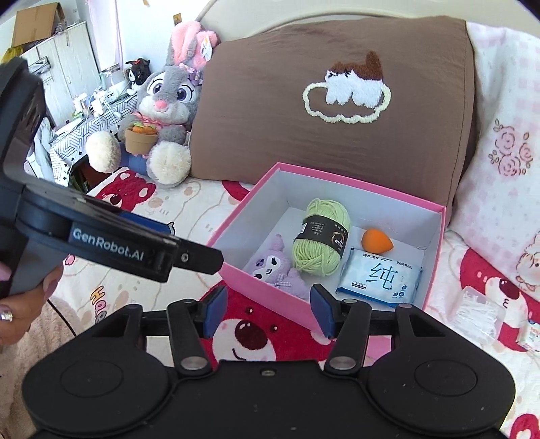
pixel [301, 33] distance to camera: 36.8 centimetres.
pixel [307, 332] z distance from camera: 34.2 centimetres.
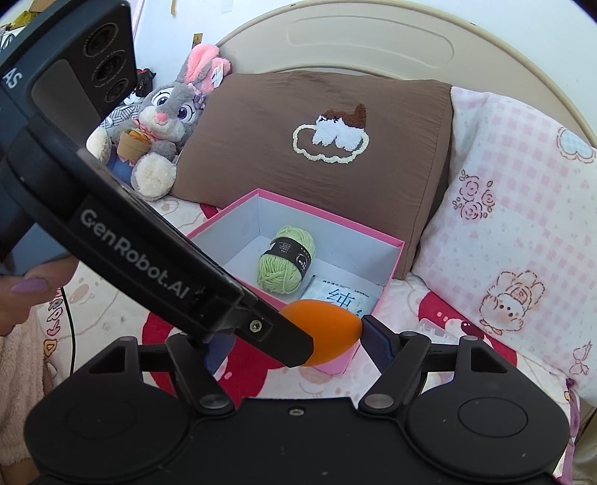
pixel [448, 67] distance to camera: 36.2 centimetres.
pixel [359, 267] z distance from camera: 49.1 centimetres.
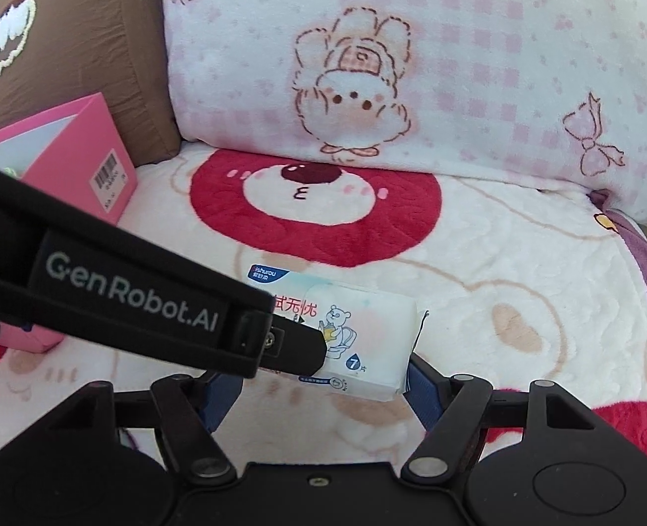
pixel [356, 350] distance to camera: 13.5 centimetres.
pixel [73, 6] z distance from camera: 24.4 centimetres.
